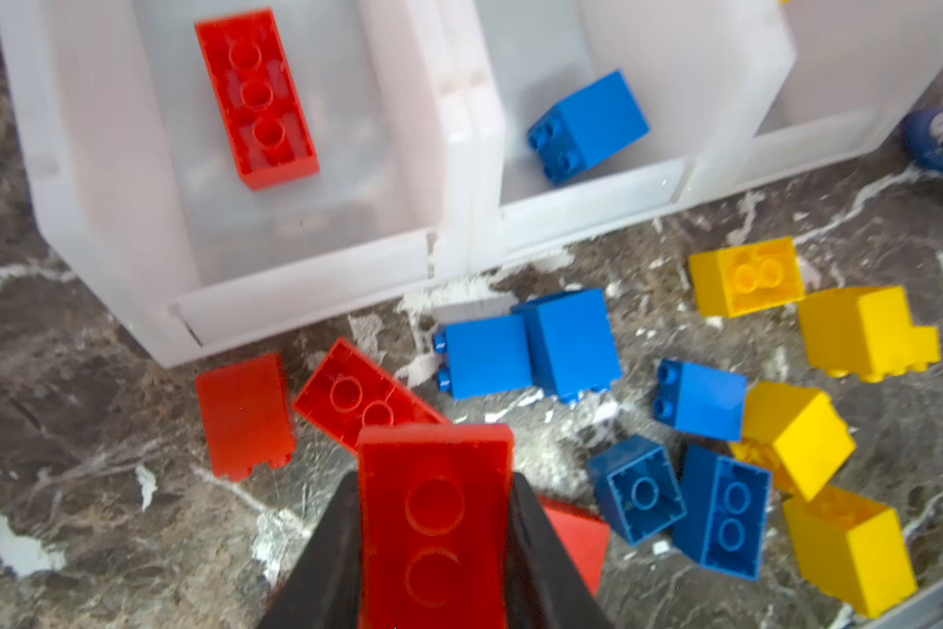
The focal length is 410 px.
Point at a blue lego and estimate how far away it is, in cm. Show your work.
Location: (718, 535)
Edges: (687, 506), (765, 519)
Size in pixels = sqrt((765 - 687)**2 + (519 - 506)**2) = 79 px
Real size ~ 3.6 cm
Depth = focal length * real size / size in pixels = 410 * 3.6 / 79 = 18.7 cm
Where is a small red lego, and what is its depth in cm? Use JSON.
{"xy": [240, 392], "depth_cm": 16.8}
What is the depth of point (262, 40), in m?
0.180
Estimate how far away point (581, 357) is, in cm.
18.1
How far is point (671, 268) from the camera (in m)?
0.230
